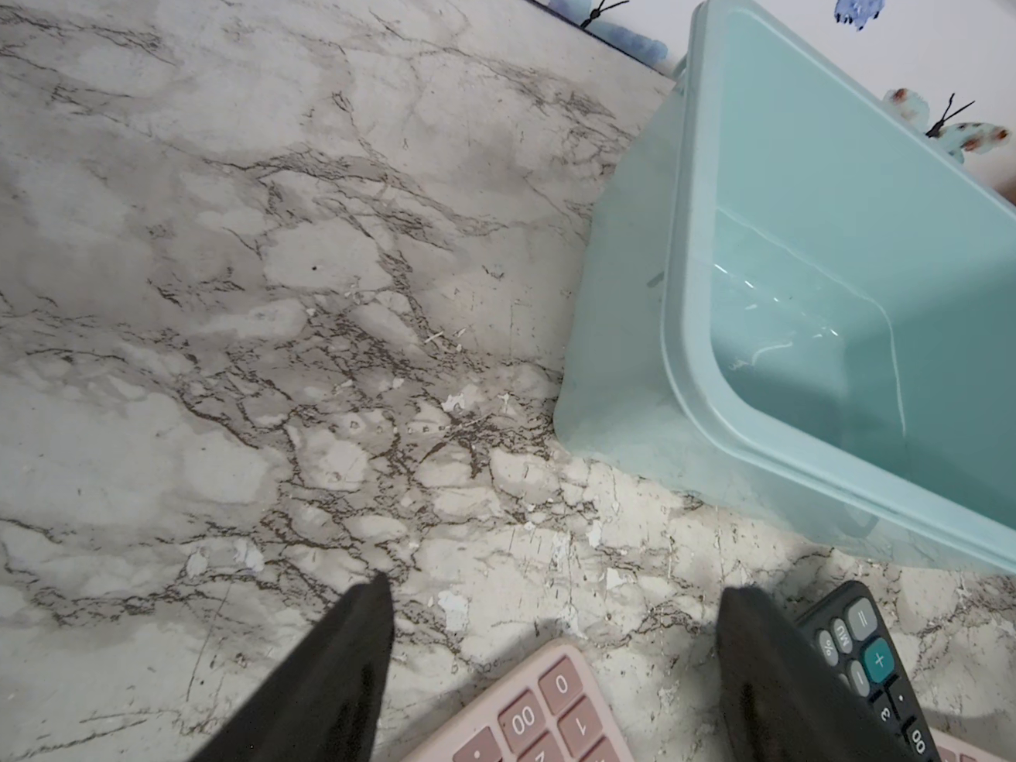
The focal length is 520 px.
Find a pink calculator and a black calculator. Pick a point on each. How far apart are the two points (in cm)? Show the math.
Pink calculator: pixel (538, 722), depth ~ 22.6 cm
Black calculator: pixel (843, 626), depth ~ 29.9 cm
Offset in the image plane ~ 17.3 cm
Depth offset = 29.9 - 22.6 = 7.3 cm
Total distance = sqrt(offset in the image plane**2 + depth offset**2) = sqrt(17.3**2 + 7.3**2) = 18.8 cm
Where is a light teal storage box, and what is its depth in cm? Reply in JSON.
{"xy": [827, 351], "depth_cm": 40.5}
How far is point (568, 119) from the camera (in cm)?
37.9
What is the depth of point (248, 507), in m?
0.214
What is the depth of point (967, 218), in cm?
31.5
